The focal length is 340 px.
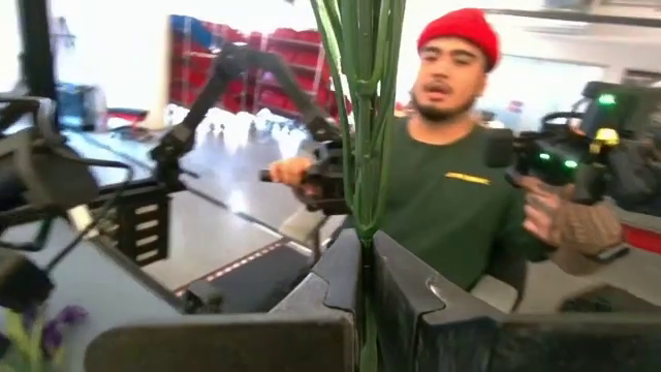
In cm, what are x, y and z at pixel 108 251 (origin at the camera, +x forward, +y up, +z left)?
(57.1, -10.7, 38.7)

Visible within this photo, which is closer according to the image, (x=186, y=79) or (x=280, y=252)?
(x=280, y=252)

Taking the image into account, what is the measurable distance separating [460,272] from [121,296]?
0.691 meters

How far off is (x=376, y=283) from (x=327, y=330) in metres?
0.055

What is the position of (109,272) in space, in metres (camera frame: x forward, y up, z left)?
(0.524, -0.131, 0.354)

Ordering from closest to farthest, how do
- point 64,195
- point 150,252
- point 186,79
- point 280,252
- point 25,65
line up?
point 64,195, point 25,65, point 150,252, point 280,252, point 186,79

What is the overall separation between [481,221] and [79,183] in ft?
2.421

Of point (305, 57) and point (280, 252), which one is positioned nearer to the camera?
point (280, 252)

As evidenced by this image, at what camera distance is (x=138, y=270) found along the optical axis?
543mm

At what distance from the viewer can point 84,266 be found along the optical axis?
0.525 m

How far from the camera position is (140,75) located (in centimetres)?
422.5

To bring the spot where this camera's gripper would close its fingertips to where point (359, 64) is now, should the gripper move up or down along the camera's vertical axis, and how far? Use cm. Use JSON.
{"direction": "up", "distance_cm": 5.1}

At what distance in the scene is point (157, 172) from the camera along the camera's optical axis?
83.8 centimetres

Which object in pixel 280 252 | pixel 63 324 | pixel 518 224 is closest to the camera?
pixel 63 324

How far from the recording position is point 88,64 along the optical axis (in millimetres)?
3924

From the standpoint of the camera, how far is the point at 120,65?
4.078 metres

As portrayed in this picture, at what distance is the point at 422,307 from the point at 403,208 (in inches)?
29.87

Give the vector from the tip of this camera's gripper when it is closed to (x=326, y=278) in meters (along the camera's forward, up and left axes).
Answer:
(-0.038, 0.000, 0.012)

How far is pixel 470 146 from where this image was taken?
771mm

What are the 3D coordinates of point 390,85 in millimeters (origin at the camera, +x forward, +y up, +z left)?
(87, 27, -15)

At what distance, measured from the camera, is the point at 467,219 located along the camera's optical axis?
2.490ft

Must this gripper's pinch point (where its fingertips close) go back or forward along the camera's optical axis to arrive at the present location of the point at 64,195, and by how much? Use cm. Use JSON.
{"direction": "forward", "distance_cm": 17.6}

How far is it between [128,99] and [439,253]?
4.680m

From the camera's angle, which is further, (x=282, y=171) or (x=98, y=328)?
(x=282, y=171)

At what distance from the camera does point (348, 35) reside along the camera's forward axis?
0.083 meters

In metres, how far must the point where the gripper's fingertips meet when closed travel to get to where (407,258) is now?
0.028

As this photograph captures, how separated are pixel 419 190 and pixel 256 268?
165.3 centimetres
